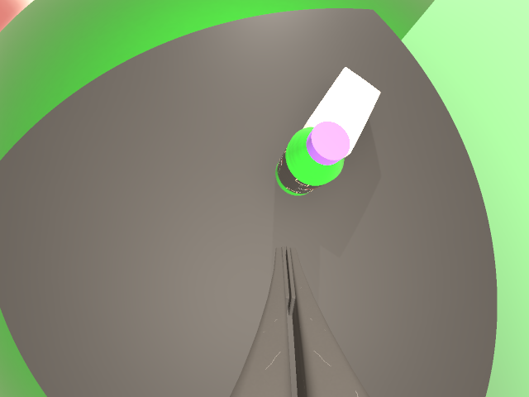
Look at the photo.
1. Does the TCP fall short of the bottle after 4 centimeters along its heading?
yep
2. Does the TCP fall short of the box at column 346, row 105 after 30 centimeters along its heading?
nope
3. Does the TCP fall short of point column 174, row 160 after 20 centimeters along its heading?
nope
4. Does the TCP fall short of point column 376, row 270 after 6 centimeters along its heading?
yep
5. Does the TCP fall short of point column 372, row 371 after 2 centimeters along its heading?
nope
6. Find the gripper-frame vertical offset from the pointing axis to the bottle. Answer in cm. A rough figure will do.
3 up
